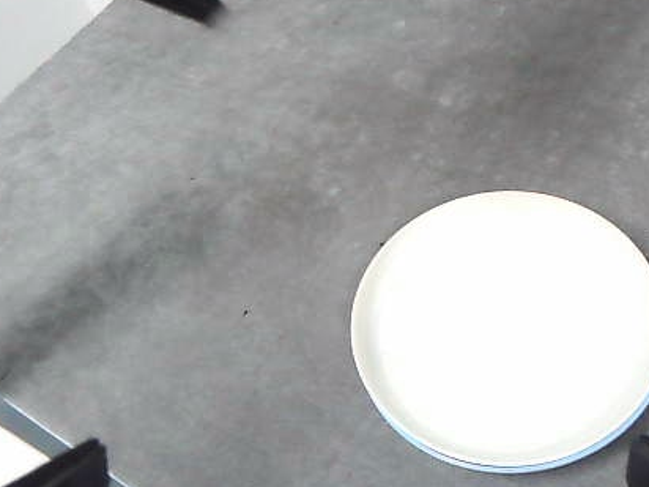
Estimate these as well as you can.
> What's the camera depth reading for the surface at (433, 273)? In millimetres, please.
Around 519 mm.
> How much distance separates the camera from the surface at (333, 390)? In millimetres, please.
Around 496 mm.
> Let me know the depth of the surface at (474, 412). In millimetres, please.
Around 448 mm.
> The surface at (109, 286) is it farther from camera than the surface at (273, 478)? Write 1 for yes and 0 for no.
1
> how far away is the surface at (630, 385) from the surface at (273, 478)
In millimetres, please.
Around 238 mm.
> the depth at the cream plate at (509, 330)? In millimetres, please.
Around 478 mm.
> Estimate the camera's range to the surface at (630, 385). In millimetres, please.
Around 422 mm.
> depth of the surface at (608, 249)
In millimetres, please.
Around 477 mm.
